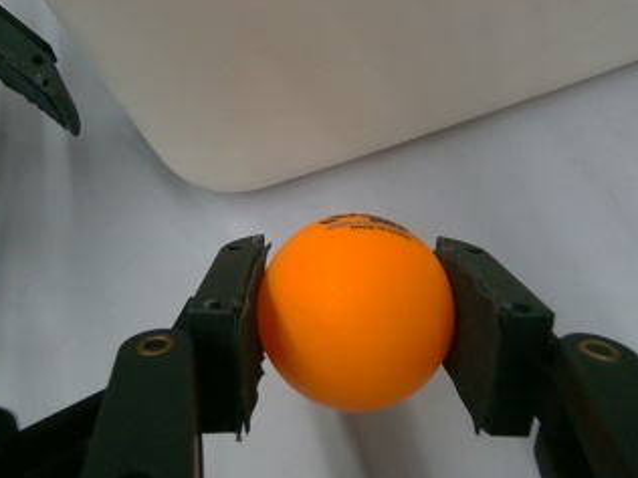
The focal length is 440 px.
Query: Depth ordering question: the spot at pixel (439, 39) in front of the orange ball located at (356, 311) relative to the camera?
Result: no
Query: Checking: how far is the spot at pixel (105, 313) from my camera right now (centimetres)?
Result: Roughly 15.5 centimetres from the viewpoint.
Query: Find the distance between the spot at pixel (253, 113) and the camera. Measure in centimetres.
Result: Depth: 12.8 centimetres.
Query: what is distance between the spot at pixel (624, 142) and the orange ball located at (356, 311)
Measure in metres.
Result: They're about 0.156 metres apart.
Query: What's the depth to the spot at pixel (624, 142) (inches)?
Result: Maybe 6.6 inches.
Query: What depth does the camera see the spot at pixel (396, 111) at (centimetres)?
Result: Depth: 14.7 centimetres.
